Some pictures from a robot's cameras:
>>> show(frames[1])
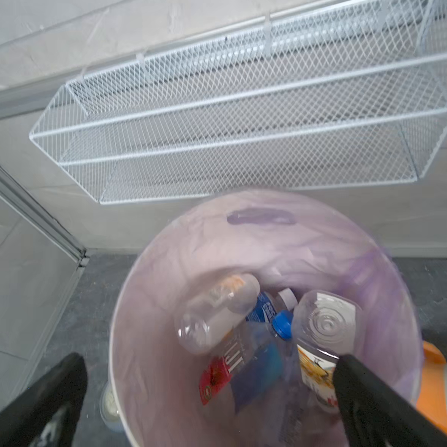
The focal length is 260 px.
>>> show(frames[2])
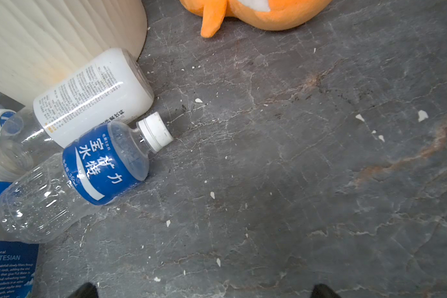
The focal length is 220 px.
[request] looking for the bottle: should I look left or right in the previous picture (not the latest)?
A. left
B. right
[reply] B
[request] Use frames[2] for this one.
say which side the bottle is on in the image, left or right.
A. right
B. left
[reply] B
